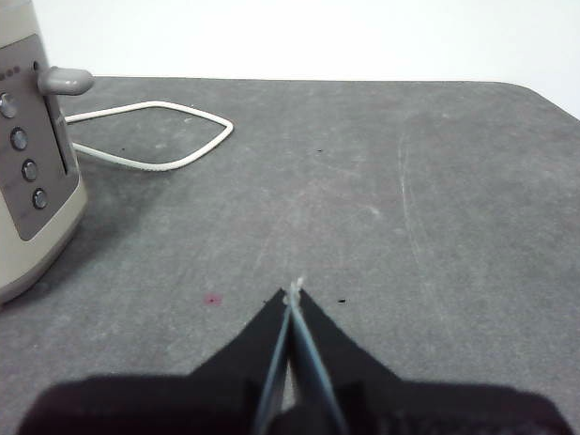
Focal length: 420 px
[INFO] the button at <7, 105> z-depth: 24.3 centimetres.
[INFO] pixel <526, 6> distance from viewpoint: 64.6 centimetres.
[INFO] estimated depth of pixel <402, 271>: 31.6 centimetres.
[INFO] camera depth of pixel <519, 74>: 70.5 centimetres.
